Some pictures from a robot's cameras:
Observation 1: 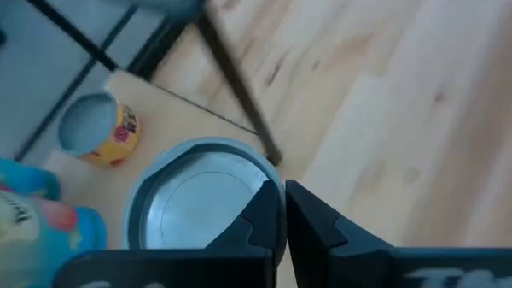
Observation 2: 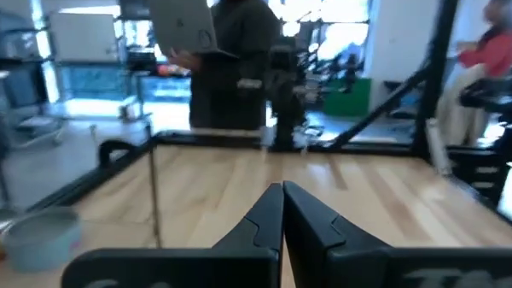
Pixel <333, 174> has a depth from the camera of 0.629 m.
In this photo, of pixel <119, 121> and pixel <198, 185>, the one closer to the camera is pixel <198, 185>.
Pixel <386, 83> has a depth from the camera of 4.043 m.
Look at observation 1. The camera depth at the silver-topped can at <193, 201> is 0.114 m.
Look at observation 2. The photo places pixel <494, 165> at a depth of 0.720 m.
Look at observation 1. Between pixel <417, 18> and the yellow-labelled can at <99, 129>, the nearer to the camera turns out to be the yellow-labelled can at <99, 129>.
